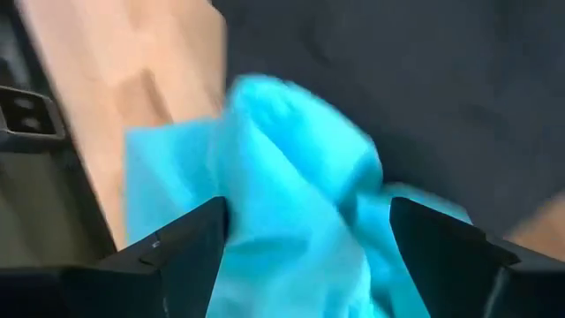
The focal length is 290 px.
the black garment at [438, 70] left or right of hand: Right
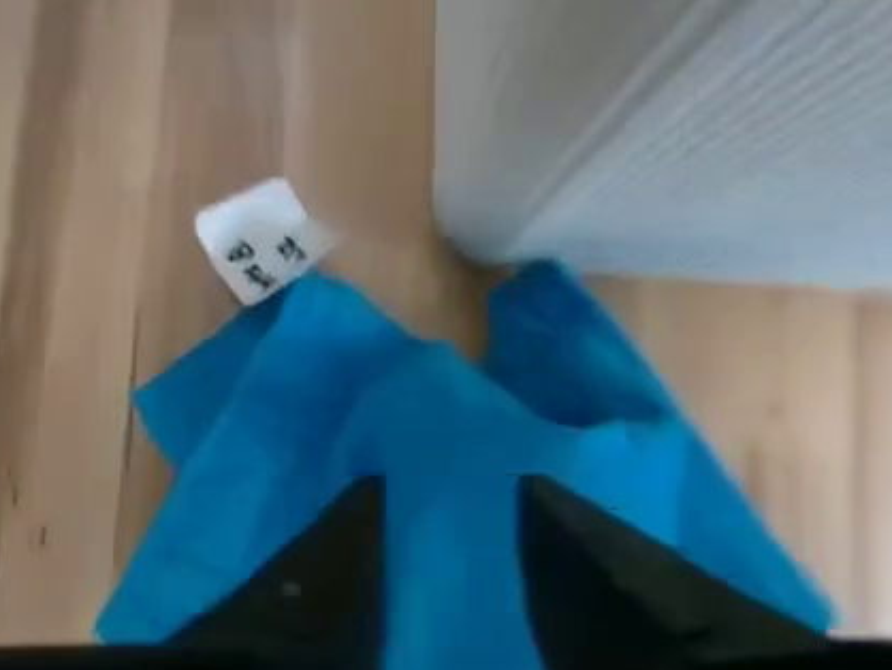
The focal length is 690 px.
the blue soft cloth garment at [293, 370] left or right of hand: Left
